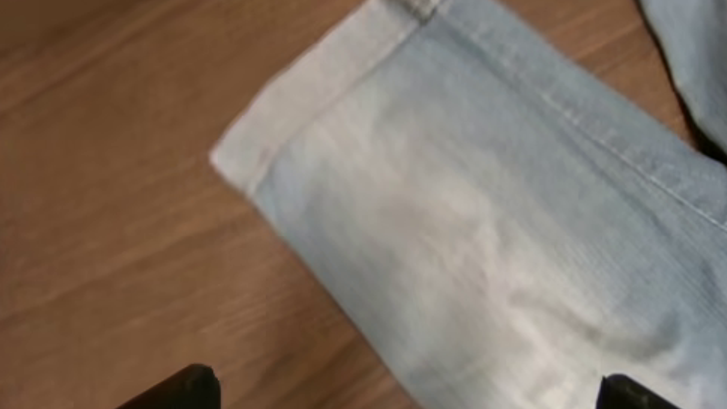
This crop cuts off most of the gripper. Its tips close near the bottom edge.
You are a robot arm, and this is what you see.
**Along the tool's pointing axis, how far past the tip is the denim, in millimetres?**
approx. 200 mm

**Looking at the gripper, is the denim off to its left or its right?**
right

